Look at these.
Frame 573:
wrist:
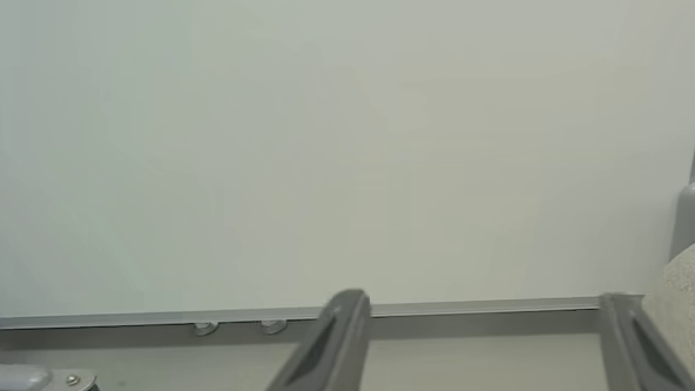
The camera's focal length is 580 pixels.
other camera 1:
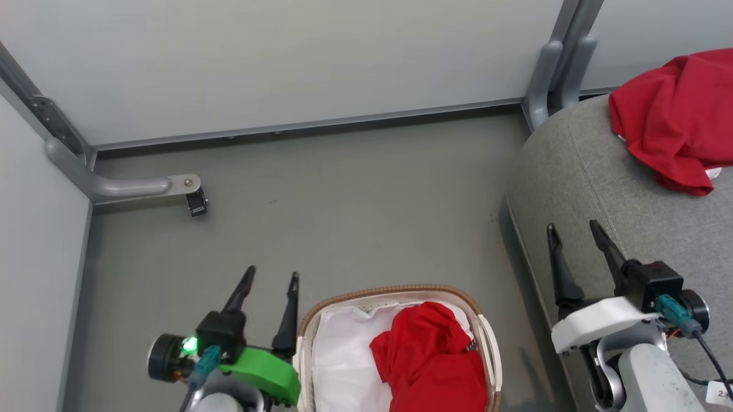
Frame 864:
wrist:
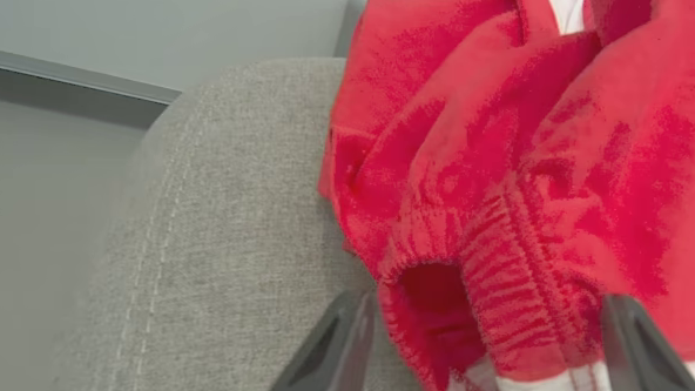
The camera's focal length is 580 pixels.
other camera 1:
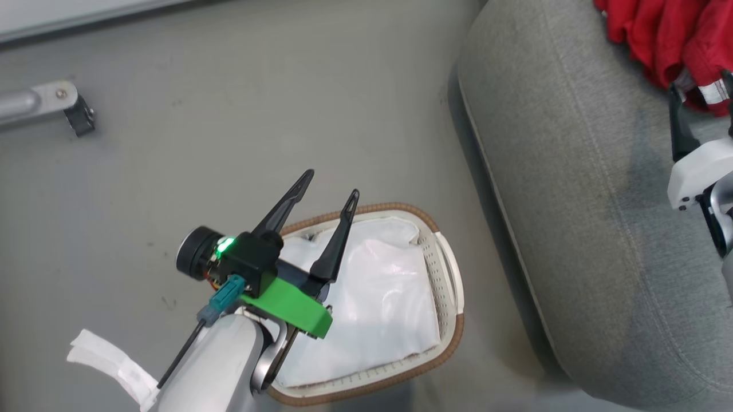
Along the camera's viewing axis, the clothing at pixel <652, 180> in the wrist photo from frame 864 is 122 mm out.
